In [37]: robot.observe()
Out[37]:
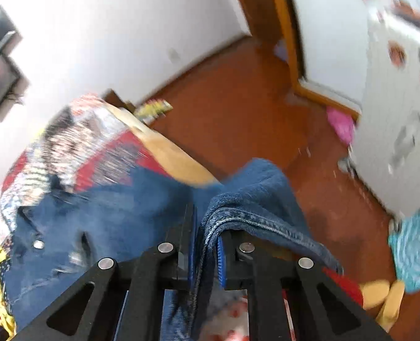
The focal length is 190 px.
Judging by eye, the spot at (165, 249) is 7.7 cm from the camera.
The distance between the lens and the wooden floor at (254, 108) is 100.4 cm.
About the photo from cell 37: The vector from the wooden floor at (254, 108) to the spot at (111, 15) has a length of 119.0 cm.
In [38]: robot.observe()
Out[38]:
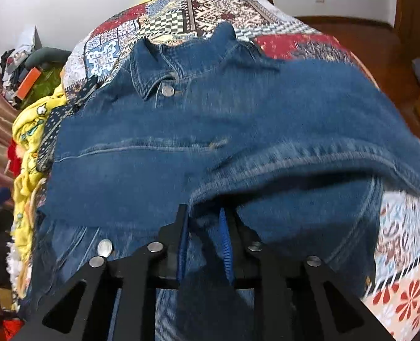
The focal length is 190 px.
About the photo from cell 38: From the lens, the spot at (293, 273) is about 6.3 cm away.
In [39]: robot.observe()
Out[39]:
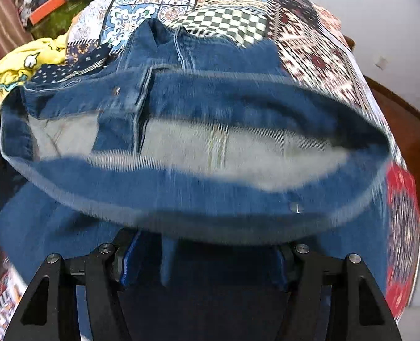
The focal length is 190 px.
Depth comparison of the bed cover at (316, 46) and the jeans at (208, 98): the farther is the bed cover.
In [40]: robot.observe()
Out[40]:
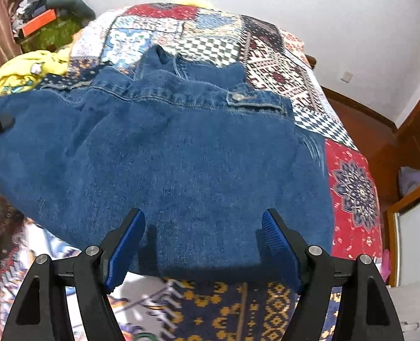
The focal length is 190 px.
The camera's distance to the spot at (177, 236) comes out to 15.0 cm.
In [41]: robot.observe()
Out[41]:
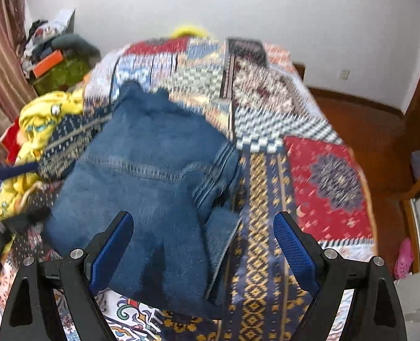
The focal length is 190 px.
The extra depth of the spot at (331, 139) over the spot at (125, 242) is 23.6 cm.
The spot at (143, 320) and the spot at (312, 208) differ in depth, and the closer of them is the spot at (143, 320).
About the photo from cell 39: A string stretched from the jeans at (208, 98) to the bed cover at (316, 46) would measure 32.1 cm.
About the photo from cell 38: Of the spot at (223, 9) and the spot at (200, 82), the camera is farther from the spot at (223, 9).
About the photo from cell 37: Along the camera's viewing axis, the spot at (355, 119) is 67.5 cm out.
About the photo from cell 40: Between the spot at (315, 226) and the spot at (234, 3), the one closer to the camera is the spot at (315, 226).
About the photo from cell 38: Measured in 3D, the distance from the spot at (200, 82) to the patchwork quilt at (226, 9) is 36.6 cm.
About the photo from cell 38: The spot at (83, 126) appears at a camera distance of 27.1 cm.
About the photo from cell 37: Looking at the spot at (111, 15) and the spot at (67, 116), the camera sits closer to the spot at (67, 116).
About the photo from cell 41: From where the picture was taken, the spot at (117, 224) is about 8.9 cm away.
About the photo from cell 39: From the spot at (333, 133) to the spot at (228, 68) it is 11.1 cm.
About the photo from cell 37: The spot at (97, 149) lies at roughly 41.0 cm from the camera.
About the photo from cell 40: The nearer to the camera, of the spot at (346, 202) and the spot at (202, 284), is the spot at (202, 284).
